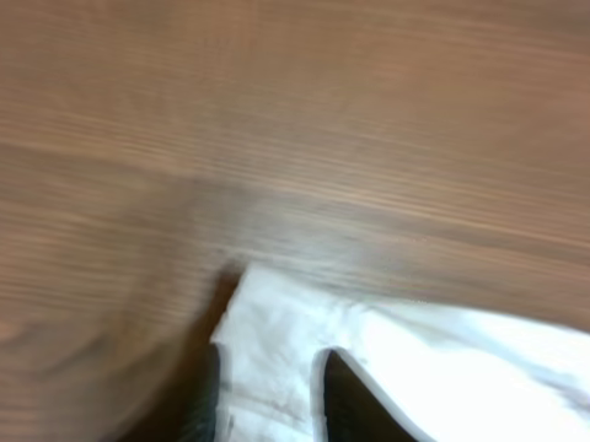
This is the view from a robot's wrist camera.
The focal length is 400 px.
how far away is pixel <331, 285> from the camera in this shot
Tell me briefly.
227 millimeters.

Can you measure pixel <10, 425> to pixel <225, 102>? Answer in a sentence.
It's about 201 millimeters.

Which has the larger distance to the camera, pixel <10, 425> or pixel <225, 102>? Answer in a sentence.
Pixel <225, 102> is more distant.

